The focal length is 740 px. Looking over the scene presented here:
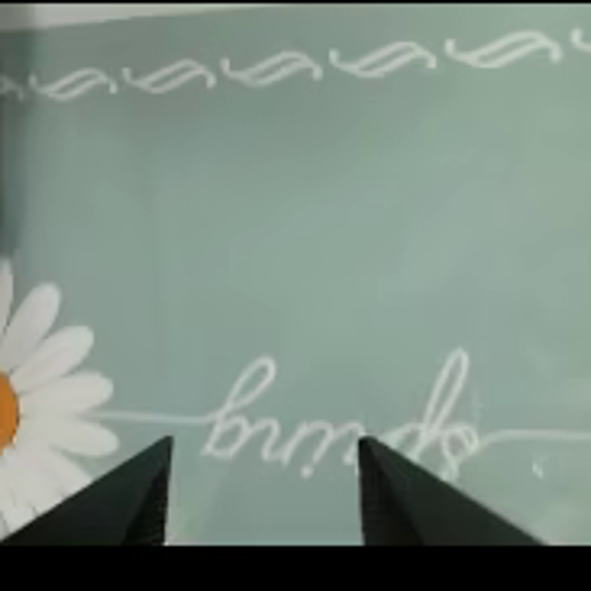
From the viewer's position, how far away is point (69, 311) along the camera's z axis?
286mm

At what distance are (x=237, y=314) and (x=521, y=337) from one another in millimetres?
99

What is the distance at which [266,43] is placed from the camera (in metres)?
0.250

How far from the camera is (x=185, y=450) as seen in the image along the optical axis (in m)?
0.285

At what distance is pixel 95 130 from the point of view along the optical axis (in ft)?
0.886

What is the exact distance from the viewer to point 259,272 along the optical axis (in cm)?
26.6

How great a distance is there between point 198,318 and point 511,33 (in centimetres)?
14.1

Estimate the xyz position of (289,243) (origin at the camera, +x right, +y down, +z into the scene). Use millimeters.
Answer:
(-2, -18, 261)

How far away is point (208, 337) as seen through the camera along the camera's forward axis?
0.275 metres

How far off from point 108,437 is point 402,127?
0.164m

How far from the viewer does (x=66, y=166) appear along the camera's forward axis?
0.275m

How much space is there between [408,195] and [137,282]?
0.105 metres

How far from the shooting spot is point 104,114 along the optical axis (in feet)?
0.879

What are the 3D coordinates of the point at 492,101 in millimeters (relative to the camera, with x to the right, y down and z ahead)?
(62, -61, 238)

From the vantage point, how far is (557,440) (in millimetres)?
253

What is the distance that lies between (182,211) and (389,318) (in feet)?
0.274

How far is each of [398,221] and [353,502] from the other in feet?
0.343

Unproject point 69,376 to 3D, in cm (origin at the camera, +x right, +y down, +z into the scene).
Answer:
(-9.0, 3.2, 29.1)
